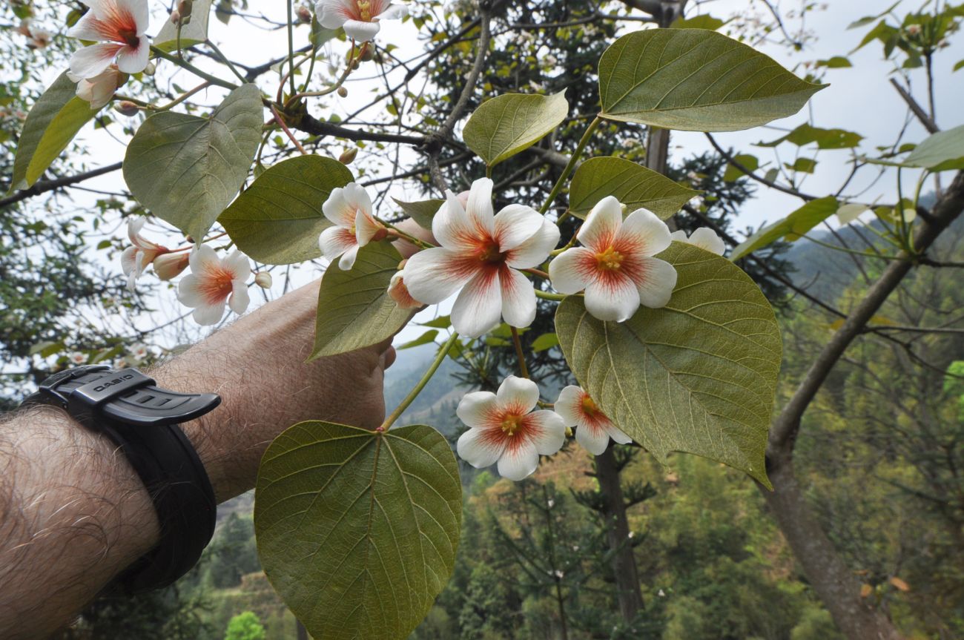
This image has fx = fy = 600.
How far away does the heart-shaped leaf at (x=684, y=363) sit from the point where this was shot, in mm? about 258 mm
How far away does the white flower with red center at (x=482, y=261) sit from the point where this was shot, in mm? about 277 mm
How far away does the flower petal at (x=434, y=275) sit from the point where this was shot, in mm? about 262 mm
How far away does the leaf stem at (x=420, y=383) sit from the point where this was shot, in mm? about 303 mm
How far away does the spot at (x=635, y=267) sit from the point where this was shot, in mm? about 264 mm
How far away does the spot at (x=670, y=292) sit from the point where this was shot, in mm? about 262 mm
